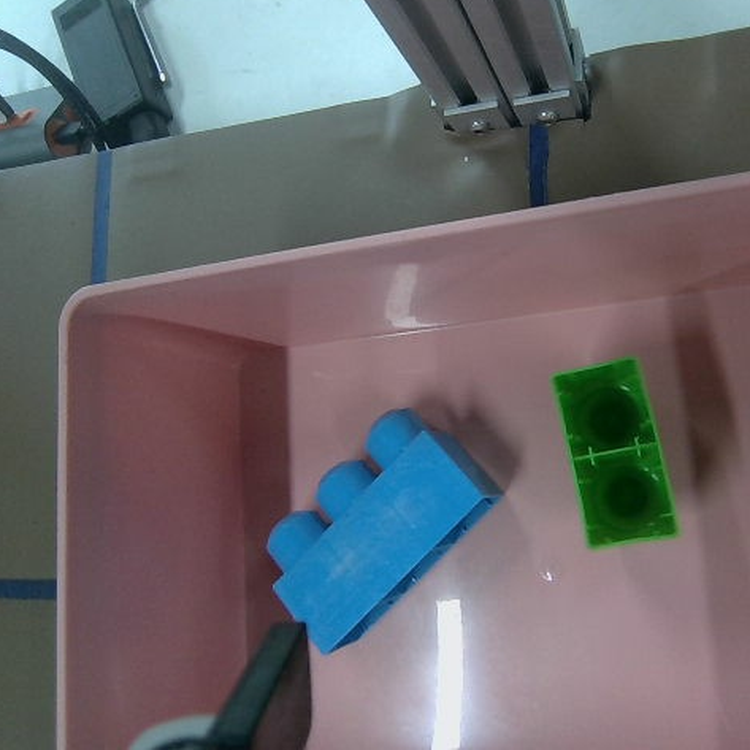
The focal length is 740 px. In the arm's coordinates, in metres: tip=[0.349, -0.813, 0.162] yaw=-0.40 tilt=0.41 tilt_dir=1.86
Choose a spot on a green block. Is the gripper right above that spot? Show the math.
Green block: at (611, 433)
Where the gripper would land: (609, 578)
Error right in the image ≈ 0.009 m
Error up in the image ≈ 0.055 m
Image right, in the arm's axes = (cos(yaw), sin(yaw)) = (cos(-0.40), sin(-0.40)) = (0.921, -0.389)
Image up, in the arm's axes = (-sin(yaw), cos(yaw)) = (0.389, 0.921)
Move = error right * image right + error up * image up = 0.009 * (0.921, -0.389) + 0.055 * (0.389, 0.921) = (0.030, 0.047) m
Goal = tip + move = (0.349, -0.813) + (0.030, 0.047) = (0.379, -0.766) m
Distance to move = sqrt(0.030^2 + 0.047^2) = 0.056 m
Lined up (within 0.02 m)? 0.056 >= 0.02, so no
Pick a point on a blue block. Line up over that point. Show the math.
Blue block: at (397, 519)
Where the gripper would land: (609, 578)
Error right in the image ≈ -0.080 m
Error up in the image ≈ 0.026 m
Image right, in the arm's axes = (cos(yaw), sin(yaw)) = (cos(-0.40), sin(-0.40)) = (0.921, -0.389)
Image up, in the arm's axes = (-sin(yaw), cos(yaw)) = (0.389, 0.921)
Move = error right * image right + error up * image up = -0.080 * (0.921, -0.389) + 0.026 * (0.389, 0.921) = (-0.064, 0.055) m
Goal = tip + move = (0.349, -0.813) + (-0.064, 0.055) = (0.285, -0.758) m
Distance to move = sqrt((-0.064)^2 + 0.055^2) = 0.084 m
Already lined up (within 0.02 m)? 0.084 >= 0.02, so no
